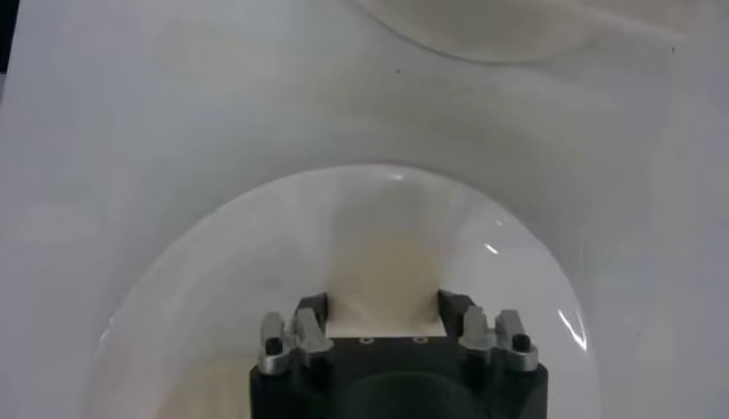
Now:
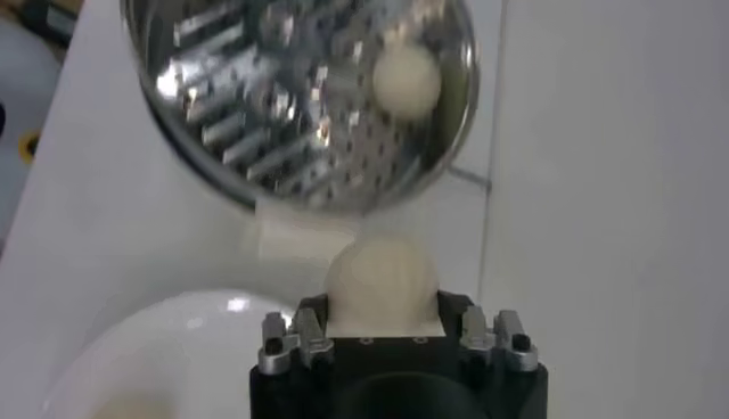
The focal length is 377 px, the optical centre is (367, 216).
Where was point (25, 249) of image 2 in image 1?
[42, 91]
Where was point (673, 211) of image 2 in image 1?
out of view
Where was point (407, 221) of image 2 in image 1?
[689, 65]
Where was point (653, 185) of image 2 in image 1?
out of view
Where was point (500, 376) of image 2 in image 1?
on the gripper
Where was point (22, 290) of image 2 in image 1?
[45, 165]
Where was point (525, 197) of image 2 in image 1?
out of view
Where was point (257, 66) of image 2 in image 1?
out of view
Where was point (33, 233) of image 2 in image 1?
[52, 62]
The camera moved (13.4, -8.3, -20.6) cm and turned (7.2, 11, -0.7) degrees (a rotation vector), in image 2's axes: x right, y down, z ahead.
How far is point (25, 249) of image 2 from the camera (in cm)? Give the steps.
Same point in image 1: (42, 91)
Lens distortion: small
Corrected for the turn = (42, 91) rotated by (-7.2, -11, 0.7) degrees = (-92, 116)
Disparity in y = 116 − 249 = -133 px
Pixels from centre = 116 − 216 = -100 px
Depth = (focal length × move down − pixels from centre × move ahead) ÷ disparity = (377 × (-8.3) − (-100) × (-20.6)) ÷ (-133) = (-3129.1 − 2060) ÷ (-133) = -5189.1 ÷ (-133) = 39.0 cm
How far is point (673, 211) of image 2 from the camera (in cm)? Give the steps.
Same point in image 1: out of view, so can't triangulate
Depth by eye ≈ 40.7 cm
